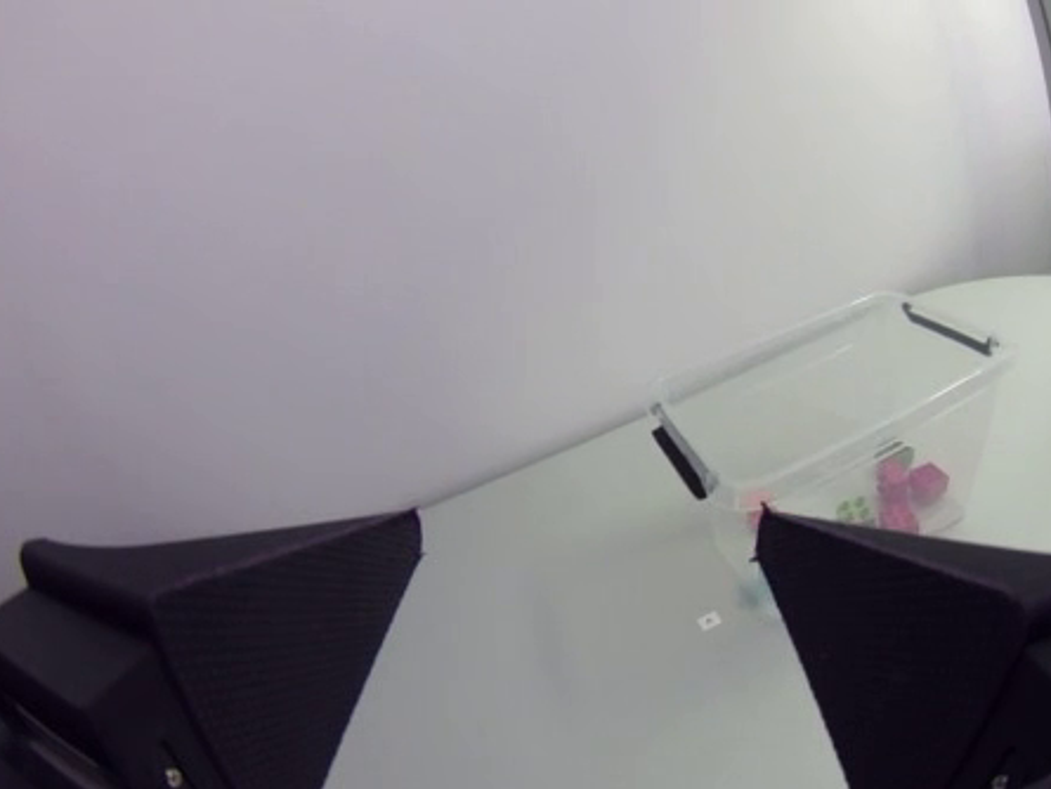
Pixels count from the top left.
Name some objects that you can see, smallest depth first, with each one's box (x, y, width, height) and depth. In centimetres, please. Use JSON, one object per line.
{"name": "pink toy block", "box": [876, 458, 33, 45], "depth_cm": 34.2}
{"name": "green toy block", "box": [836, 496, 40, 31], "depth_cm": 34.5}
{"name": "pink toy block", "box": [909, 463, 40, 43], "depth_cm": 36.4}
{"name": "pink toy block", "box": [881, 503, 40, 31], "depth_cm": 37.4}
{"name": "clear plastic storage box", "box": [652, 293, 359, 290], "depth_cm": 51.0}

